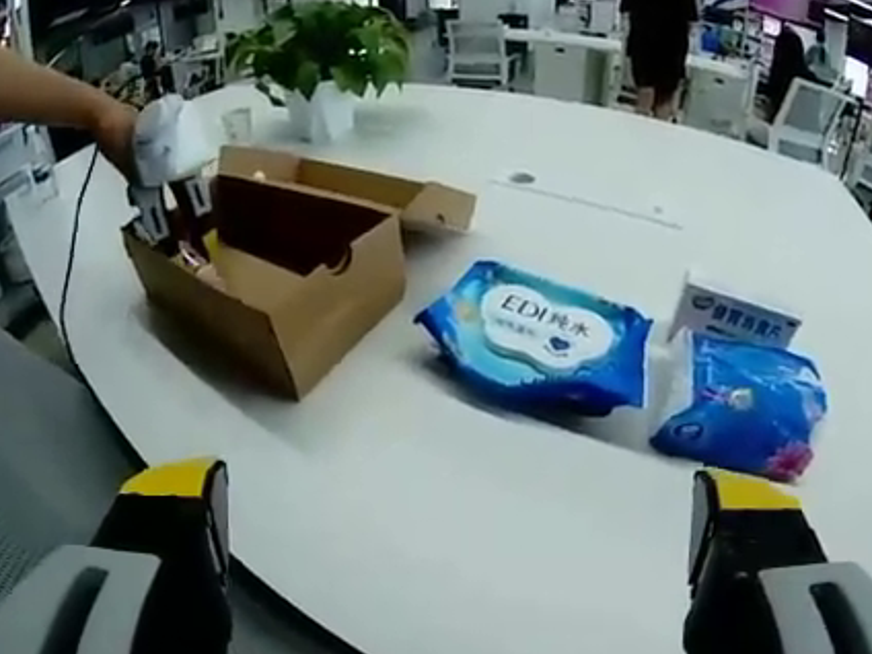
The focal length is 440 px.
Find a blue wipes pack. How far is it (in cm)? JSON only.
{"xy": [537, 344], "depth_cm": 32.1}
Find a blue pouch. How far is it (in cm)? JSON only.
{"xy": [757, 402], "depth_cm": 23.4}
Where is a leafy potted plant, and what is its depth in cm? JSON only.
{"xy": [328, 52], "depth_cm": 71.9}
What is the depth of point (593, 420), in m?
0.300
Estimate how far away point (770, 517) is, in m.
0.067
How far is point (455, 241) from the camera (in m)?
0.510
